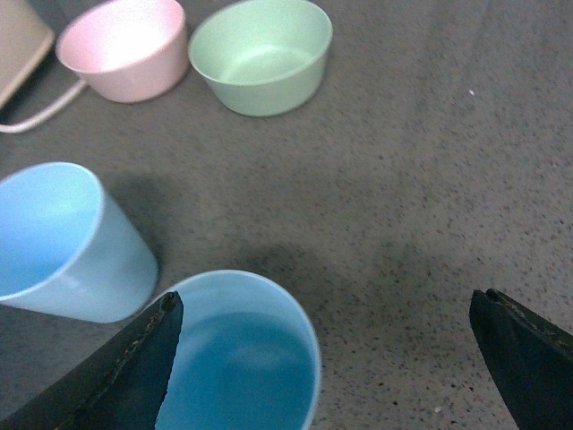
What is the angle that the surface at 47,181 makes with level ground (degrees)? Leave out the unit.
76

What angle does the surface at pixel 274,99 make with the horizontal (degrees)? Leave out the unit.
75

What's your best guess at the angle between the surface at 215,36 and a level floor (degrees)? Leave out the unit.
71

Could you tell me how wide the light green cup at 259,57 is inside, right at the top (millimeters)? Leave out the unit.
113

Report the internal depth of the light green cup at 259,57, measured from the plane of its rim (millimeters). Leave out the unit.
43

